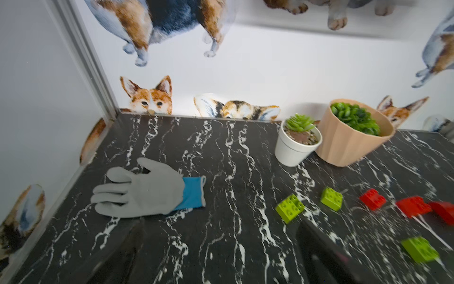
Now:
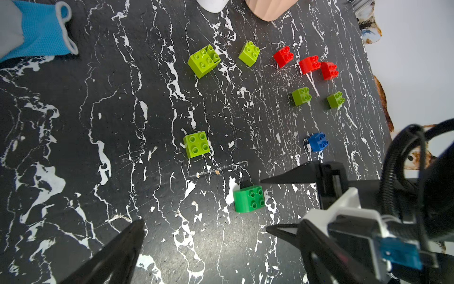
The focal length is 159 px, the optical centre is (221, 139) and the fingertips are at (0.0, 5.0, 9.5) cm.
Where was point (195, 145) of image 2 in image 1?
out of view
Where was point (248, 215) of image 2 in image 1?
out of view
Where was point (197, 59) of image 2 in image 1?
[284, 207]
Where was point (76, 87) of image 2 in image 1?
[200, 230]
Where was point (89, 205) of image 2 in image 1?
out of view
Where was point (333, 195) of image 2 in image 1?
out of view
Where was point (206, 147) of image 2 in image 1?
out of view
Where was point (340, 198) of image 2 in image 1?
out of view
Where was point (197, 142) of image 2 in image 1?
out of view
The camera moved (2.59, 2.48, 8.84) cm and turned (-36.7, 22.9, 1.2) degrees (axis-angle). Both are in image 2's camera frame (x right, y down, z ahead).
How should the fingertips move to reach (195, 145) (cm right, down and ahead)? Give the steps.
Match in image 1: out of view, so can't triangulate
Depth ≈ 23.4 cm
Right of the camera = (x - centre x) * depth / focal length = (195 - 221) * 23.4 / 159 = -3.8 cm
Down from the camera = (y - centre y) * depth / focal length = (145 - 139) * 23.4 / 159 = 0.9 cm
From the fingertips = (right, down, depth) - fingertips = (-3.8, 0.9, 23.4) - (0.0, 5.0, 9.5) = (-3.8, -4.1, 13.9) cm
Is that point where the fingertips would close? no
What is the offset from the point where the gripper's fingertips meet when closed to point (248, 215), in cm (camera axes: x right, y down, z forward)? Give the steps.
Match in image 1: out of view, so can't triangulate
Depth ≈ 27.3 cm
Right of the camera ≈ 4.6 cm
Down from the camera ≈ 12.3 cm
From the fingertips = (right, down, depth) - fingertips = (4.6, 12.3, 27.3) - (0.0, 5.0, 9.5) = (4.6, 7.3, 17.8) cm
Is that point where the fingertips would close? no
